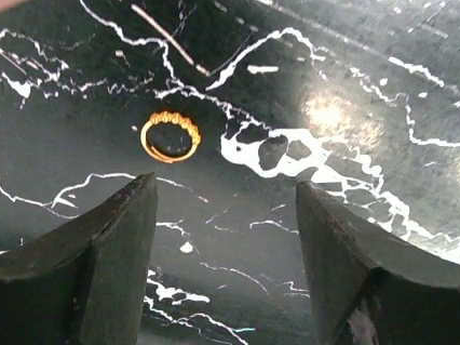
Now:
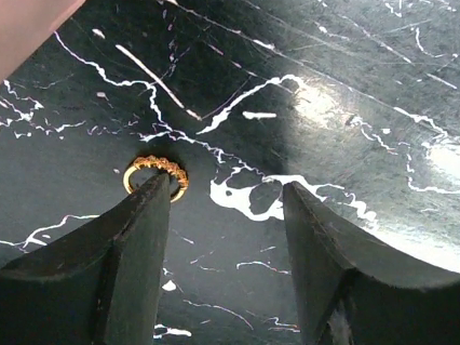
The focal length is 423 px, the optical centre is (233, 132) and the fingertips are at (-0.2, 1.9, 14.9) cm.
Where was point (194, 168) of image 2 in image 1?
[205, 123]
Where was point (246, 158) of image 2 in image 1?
[253, 112]
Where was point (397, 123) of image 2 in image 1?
[393, 74]
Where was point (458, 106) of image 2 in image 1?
[451, 55]
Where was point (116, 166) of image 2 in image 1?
[134, 122]
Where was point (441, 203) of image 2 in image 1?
[444, 157]
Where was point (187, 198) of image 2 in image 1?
[199, 154]
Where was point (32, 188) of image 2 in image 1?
[60, 147]
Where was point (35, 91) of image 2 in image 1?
[61, 52]
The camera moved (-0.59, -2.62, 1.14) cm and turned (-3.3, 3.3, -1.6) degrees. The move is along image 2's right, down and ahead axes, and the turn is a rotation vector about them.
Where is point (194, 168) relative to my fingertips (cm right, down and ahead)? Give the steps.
In image 1: (205, 123)
Lens distortion: small
With the camera's turn undone = (205, 123) rotated by (3.3, -3.3, 1.6) degrees = (181, 97)
Parallax in y = 97 - 168 = -71 px
Pixels from centre = 97 - 132 = -35 px
Depth = (focal length · move down - pixels from centre · move ahead) / parallax = (423 · (-2.62) - (-35) · 1.14) / (-71) = (-1108.26 - (-39.9)) / (-71) = -1068.36 / (-71) = 15.0 cm
Right of the camera = (x - centre x) · depth / focal length = (194 - 233) · 15.0 / 423 = -1.4 cm
Down from the camera = (y - centre y) · depth / focal length = (168 - 132) · 15.0 / 423 = 1.3 cm
Offset = (right, down, depth) - fingertips = (-1.4, 1.3, 15.0) - (-0.2, 1.9, 14.9) = (-1.2, -0.6, 0.1) cm
Between the fingers? maybe
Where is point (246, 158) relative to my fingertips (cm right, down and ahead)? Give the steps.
In image 1: (253, 112)
Lens distortion: small
With the camera's turn undone = (253, 112) rotated by (3.3, -3.3, 1.6) degrees = (230, 88)
Parallax in y = 88 - 158 = -70 px
Pixels from centre = 88 - 132 = -44 px
Depth = (focal length · move down - pixels from centre · move ahead) / parallax = (423 · (-2.62) - (-44) · 1.14) / (-70) = (-1108.26 - (-50.16)) / (-70) = -1058.1 / (-70) = 15.1 cm
Right of the camera = (x - centre x) · depth / focal length = (246 - 233) · 15.1 / 423 = 0.5 cm
Down from the camera = (y - centre y) · depth / focal length = (158 - 132) · 15.1 / 423 = 0.9 cm
Offset = (right, down, depth) - fingertips = (0.5, 0.9, 15.1) - (-0.2, 1.9, 14.9) = (0.7, -1.0, 0.2) cm
Between the fingers? maybe
